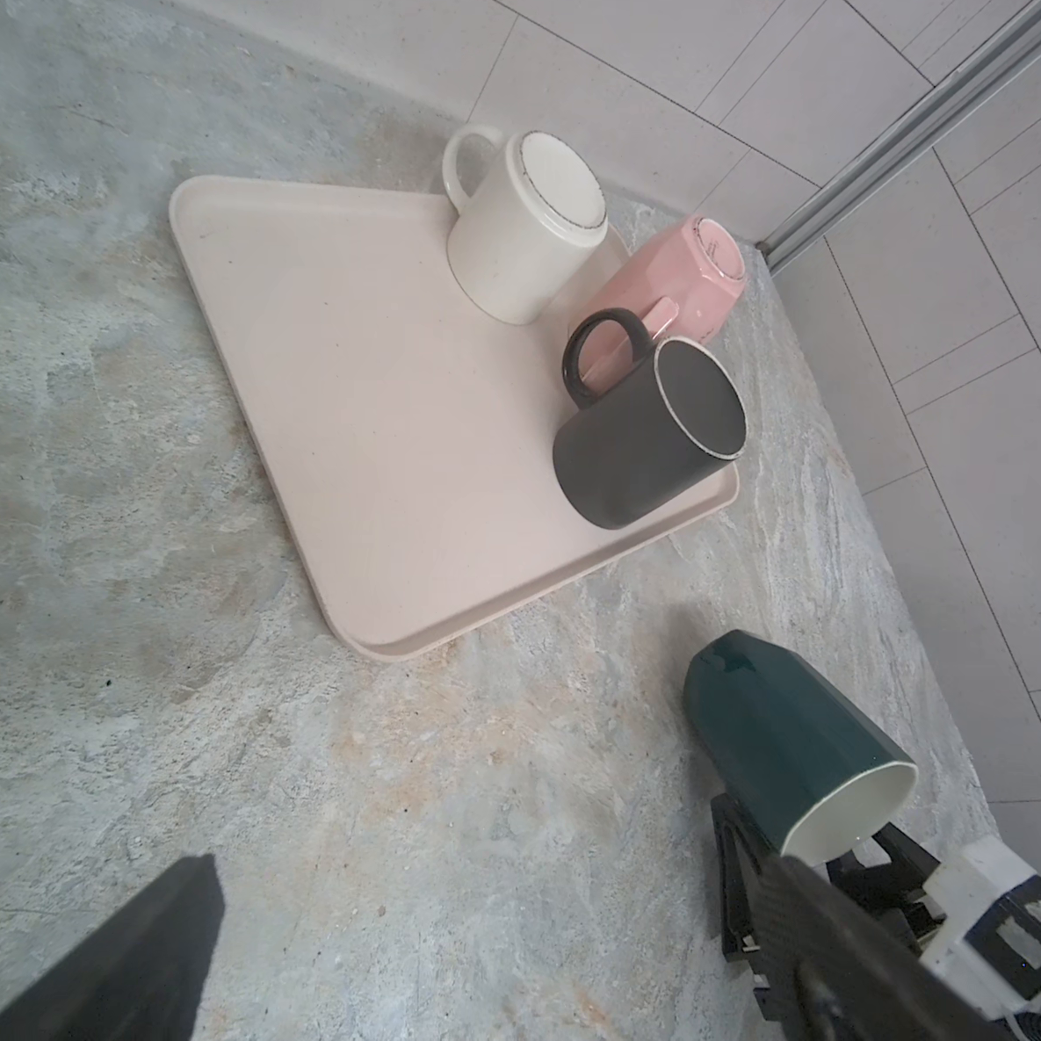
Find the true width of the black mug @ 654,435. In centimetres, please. approx. 11.3cm
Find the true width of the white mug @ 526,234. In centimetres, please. approx. 10.2cm
